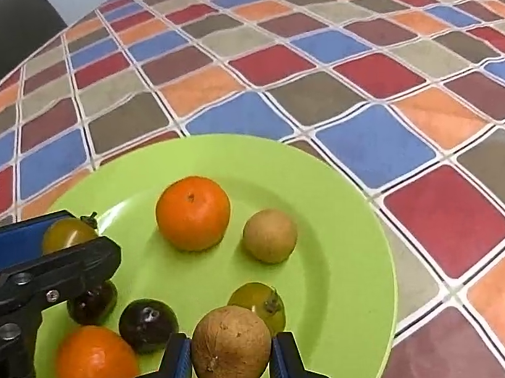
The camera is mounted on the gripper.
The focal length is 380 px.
between the orange located at (192, 207) and the brown fruit located at (229, 346), the smaller one irl is the brown fruit.
Relative to the orange located at (192, 207), the green plate located at (336, 285) is on the right in the image.
Carrying the green plate located at (336, 285) to the brown fruit located at (229, 346) means a horizontal move to the left in the frame.
Sliding the orange located at (192, 207) over to the brown fruit located at (229, 346) would move it in the image in this vertical direction: down.
Pushing the green plate located at (336, 285) to the brown fruit located at (229, 346) moves it, in depth from the camera, closer
